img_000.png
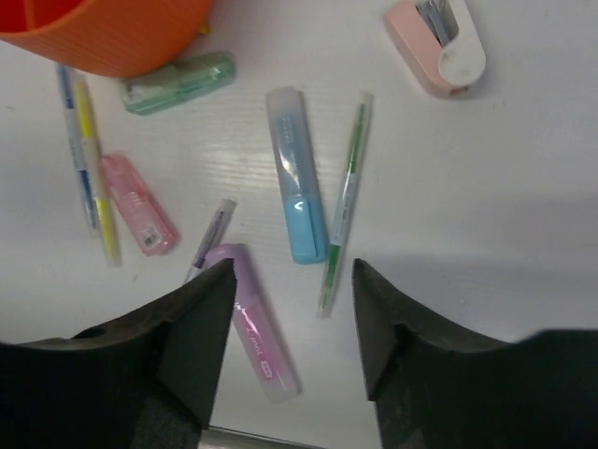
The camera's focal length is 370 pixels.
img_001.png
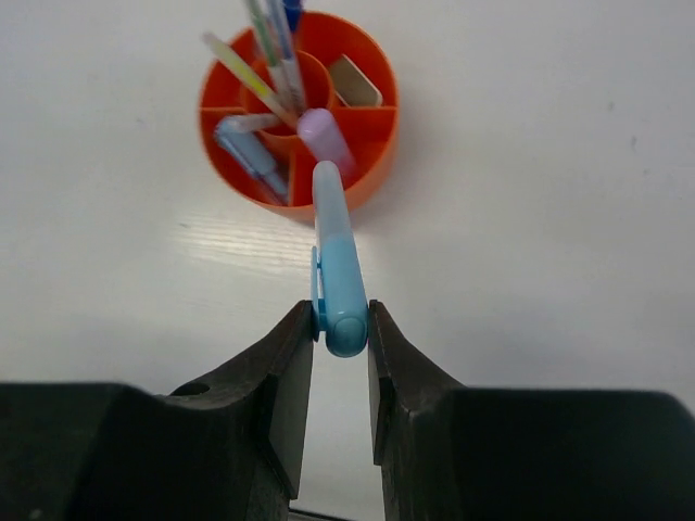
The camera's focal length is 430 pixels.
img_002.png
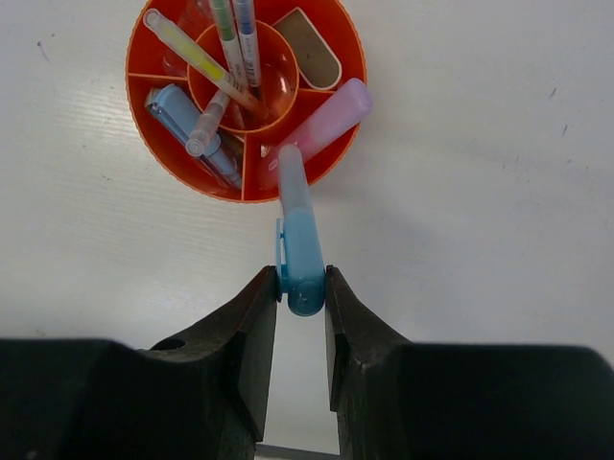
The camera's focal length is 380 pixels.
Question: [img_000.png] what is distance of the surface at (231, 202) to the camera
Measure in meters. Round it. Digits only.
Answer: 0.26

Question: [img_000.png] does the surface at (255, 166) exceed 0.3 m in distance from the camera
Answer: No

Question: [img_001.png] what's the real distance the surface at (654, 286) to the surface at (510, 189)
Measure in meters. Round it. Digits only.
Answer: 0.15

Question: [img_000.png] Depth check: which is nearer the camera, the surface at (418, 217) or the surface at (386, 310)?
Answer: surface at (386, 310)

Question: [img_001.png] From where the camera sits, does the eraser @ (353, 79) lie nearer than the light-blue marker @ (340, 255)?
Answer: No

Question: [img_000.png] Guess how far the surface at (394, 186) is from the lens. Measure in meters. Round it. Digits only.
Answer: 0.24

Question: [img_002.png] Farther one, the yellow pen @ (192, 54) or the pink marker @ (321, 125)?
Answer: pink marker

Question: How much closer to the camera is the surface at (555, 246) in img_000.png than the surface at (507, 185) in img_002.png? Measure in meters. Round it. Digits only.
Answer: 0.13

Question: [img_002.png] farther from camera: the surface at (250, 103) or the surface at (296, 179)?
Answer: surface at (250, 103)

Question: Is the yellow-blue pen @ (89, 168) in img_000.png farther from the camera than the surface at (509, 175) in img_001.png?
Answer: No

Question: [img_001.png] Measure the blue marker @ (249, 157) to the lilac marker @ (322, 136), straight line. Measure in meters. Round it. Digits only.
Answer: 0.08

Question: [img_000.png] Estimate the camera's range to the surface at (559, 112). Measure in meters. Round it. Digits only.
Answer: 0.22

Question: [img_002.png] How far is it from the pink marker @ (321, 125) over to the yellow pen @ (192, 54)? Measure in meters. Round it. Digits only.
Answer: 0.09

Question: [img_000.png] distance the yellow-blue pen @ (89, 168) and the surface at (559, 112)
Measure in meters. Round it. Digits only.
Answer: 0.33

